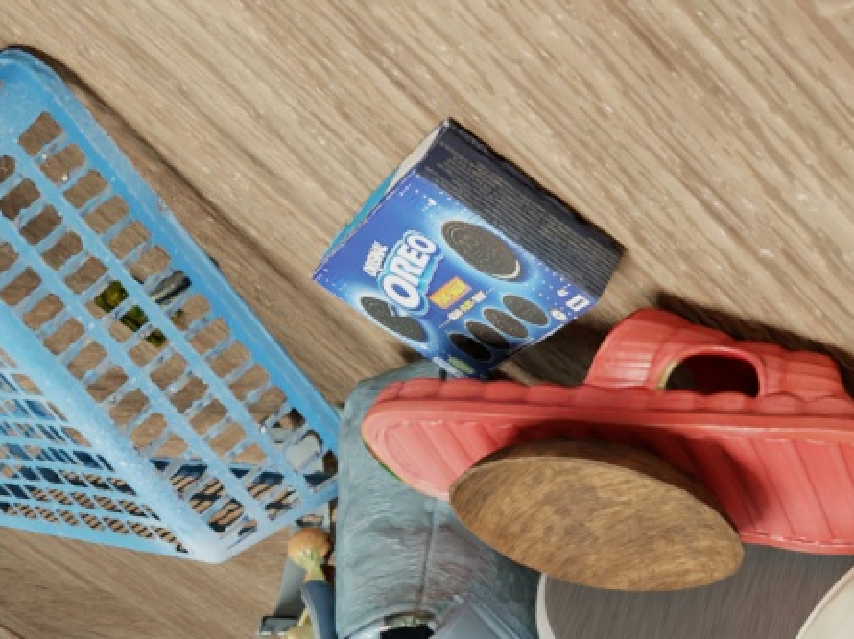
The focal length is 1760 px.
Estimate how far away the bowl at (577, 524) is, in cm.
65.3
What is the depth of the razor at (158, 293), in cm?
88.4
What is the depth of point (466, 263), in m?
0.672
